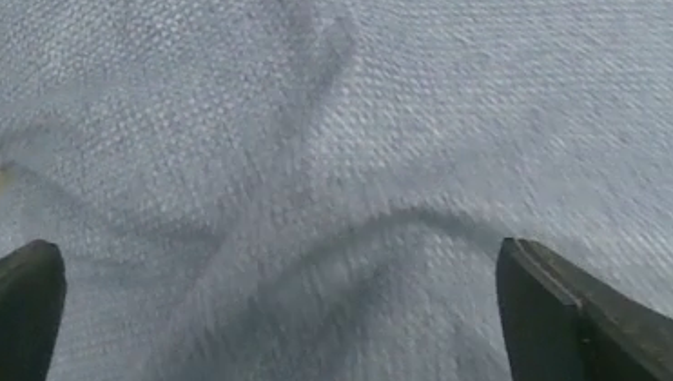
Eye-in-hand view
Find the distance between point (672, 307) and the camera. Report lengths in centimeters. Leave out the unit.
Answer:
19.9
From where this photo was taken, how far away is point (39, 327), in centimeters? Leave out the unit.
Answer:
13.4
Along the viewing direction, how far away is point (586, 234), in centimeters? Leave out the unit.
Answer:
19.5
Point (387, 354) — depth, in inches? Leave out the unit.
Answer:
7.2
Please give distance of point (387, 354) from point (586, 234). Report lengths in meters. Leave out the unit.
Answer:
0.058
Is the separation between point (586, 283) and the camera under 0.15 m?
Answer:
yes
